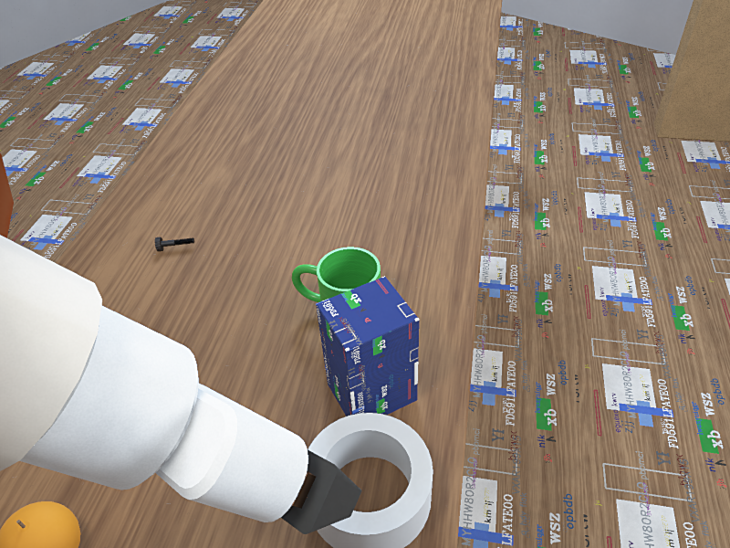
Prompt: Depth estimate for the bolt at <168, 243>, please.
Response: ~31.8 inches

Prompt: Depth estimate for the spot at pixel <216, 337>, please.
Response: ~27.7 inches

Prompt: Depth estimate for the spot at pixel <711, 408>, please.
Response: ~57.6 inches

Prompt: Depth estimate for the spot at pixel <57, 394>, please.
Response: ~7.5 inches

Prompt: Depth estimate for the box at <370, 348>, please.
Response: ~21.0 inches

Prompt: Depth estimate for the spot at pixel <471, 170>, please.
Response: ~36.0 inches

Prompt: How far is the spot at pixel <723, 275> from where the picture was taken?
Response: ~69.9 inches

